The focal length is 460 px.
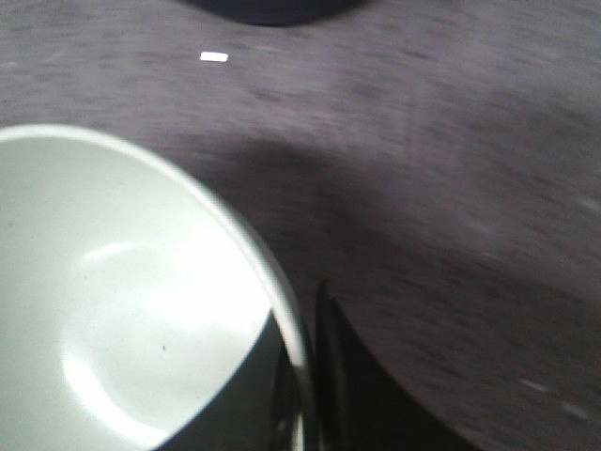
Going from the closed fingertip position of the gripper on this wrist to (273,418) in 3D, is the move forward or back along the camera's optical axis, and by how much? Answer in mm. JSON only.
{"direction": "back", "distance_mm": 48}

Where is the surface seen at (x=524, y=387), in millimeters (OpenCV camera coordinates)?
(79, 60, 163)

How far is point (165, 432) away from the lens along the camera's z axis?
0.142m

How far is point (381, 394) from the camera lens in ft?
0.245

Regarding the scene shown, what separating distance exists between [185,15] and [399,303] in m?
0.155

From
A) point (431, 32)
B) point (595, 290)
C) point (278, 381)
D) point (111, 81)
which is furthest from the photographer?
point (111, 81)

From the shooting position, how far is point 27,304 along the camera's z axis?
144mm

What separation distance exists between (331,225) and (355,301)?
3.1 cm

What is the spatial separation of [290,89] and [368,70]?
3.3cm

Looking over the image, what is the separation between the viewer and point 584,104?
170 mm

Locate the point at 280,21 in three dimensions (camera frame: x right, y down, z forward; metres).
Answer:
(-0.007, -0.078, 0.188)

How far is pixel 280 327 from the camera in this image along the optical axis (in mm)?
99

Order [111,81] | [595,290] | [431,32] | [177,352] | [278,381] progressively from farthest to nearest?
[111,81]
[431,32]
[595,290]
[177,352]
[278,381]

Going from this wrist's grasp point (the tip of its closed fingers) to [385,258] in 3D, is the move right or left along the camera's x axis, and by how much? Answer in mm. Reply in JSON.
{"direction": "right", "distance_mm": 31}

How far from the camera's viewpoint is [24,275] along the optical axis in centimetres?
14.2

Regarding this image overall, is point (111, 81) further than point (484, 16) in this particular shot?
Yes

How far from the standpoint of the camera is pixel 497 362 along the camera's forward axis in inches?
6.53

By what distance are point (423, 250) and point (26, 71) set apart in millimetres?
201

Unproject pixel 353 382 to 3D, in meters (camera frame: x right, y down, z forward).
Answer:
(0.009, 0.028, 0.078)

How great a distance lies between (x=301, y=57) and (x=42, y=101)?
0.410ft

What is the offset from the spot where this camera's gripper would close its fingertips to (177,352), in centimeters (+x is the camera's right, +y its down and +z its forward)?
(-4.0, 1.0, 2.6)

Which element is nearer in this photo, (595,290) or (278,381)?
(278,381)

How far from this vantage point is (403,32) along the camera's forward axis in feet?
0.614

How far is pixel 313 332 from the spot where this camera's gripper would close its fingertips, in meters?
0.047

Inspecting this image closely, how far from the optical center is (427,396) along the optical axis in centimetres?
17.0

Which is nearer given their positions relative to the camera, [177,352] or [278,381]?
[278,381]

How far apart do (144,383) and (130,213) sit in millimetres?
53
